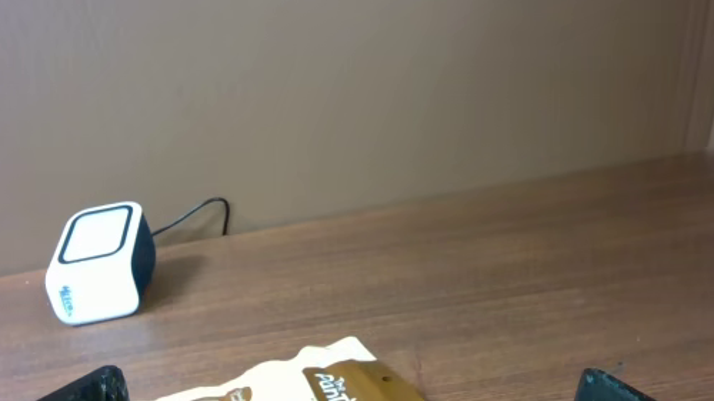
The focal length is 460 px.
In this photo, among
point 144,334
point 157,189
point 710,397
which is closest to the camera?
point 710,397

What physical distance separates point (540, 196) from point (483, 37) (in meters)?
0.211

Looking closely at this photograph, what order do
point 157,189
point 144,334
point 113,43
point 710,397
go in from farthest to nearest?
point 157,189 > point 113,43 > point 144,334 > point 710,397

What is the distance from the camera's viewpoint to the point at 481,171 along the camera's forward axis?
2.099ft

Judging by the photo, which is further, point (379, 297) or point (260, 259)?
point (260, 259)

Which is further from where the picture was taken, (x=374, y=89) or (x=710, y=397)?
(x=374, y=89)

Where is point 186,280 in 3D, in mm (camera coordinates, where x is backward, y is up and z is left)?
(-535, -94, 199)

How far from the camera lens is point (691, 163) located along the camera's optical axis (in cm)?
62.3

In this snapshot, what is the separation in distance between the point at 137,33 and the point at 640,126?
65.3cm

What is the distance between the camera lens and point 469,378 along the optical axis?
13.14 inches

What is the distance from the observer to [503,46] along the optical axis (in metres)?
0.581

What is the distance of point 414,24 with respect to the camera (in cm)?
56.2

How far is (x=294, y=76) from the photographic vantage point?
0.572 m

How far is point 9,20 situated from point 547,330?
0.645 meters

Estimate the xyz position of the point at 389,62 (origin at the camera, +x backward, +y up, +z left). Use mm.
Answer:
(-575, 169, -39)

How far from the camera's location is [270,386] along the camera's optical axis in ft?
1.085

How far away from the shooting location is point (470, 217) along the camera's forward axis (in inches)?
22.60

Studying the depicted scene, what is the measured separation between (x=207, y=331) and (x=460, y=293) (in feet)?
0.798

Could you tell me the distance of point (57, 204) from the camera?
1.987 feet

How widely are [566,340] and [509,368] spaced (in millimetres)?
56

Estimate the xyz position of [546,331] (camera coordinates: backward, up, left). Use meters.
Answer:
(-0.369, -0.106, -0.152)

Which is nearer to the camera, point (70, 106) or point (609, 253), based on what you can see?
point (609, 253)

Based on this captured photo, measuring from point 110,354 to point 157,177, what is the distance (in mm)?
252
